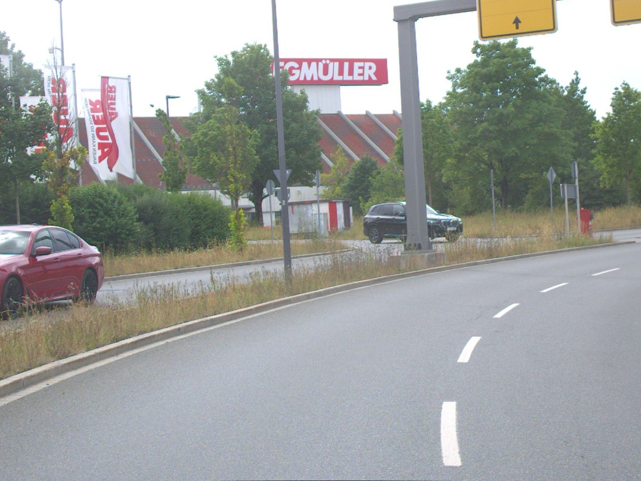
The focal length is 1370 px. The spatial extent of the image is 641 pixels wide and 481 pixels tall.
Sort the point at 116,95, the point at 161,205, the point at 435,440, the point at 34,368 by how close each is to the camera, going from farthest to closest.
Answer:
the point at 116,95
the point at 161,205
the point at 34,368
the point at 435,440

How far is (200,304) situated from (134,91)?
36976 millimetres

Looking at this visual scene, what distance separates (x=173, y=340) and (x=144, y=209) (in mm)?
31678

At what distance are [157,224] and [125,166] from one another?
6638mm

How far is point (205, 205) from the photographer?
2066 inches

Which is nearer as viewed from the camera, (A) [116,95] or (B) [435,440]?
(B) [435,440]

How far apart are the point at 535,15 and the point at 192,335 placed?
18.7 meters

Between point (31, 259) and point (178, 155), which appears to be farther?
point (178, 155)

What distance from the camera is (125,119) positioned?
2177 inches

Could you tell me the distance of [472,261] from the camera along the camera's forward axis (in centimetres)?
3518

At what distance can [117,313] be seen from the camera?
1944 centimetres

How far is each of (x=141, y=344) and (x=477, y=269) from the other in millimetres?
19069

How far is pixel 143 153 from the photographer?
56.0 metres

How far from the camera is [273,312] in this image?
69.6ft

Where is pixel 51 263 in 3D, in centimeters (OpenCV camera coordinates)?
(-442, 38, 2258)

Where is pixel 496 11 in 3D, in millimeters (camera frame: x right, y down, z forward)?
(4352, -5645, 33986)

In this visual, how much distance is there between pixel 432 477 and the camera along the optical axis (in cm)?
819

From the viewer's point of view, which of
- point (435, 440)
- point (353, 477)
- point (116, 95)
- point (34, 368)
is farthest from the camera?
point (116, 95)

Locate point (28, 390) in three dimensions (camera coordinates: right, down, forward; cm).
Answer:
(-252, 129, 1188)

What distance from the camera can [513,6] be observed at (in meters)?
33.8

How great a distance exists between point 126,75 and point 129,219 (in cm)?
998

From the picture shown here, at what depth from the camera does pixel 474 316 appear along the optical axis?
20.3 meters

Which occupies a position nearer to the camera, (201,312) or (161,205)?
(201,312)
